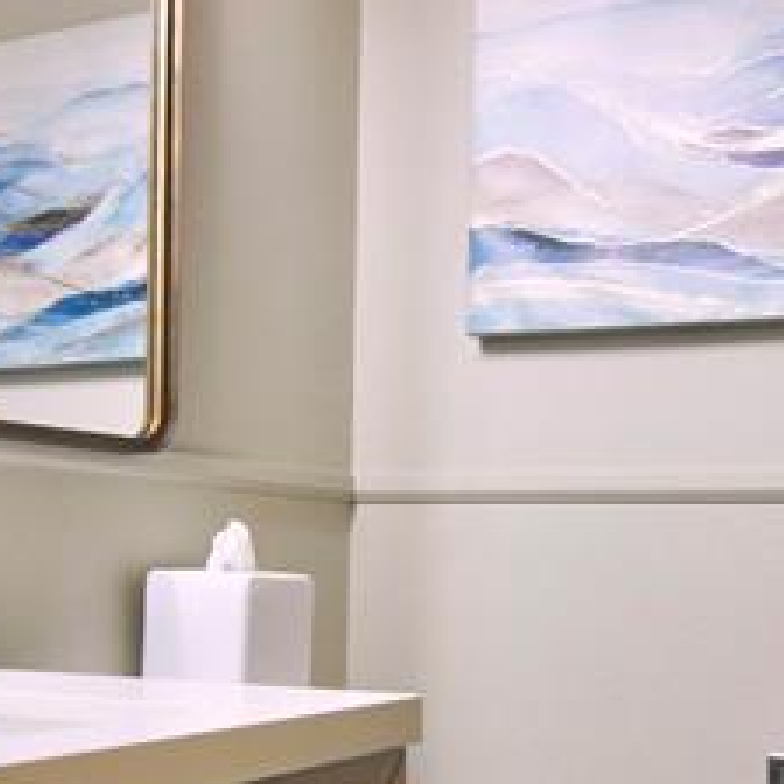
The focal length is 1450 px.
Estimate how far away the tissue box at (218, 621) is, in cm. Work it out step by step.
Edges: (142, 627), (314, 627)
Real size ≈ 17.8 cm
Size in pixels = 314 - 142 = 172 px
Distance from the camera = focal length × real size / size in pixels = 1450 × 17.8 / 172 = 150.1 cm
